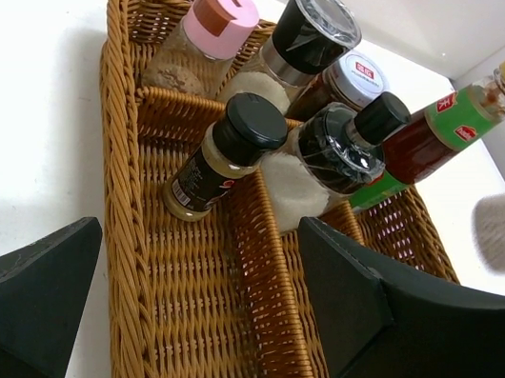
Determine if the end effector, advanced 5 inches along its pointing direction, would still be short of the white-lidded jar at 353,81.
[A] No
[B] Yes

[B]

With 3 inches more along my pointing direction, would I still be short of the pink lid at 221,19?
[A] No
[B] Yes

[B]

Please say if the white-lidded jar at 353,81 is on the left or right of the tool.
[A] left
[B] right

[B]

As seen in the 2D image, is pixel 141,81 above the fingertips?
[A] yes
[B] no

[A]

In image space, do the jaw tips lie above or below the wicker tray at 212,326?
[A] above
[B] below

[A]

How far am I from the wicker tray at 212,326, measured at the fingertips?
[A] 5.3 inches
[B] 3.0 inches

[A]

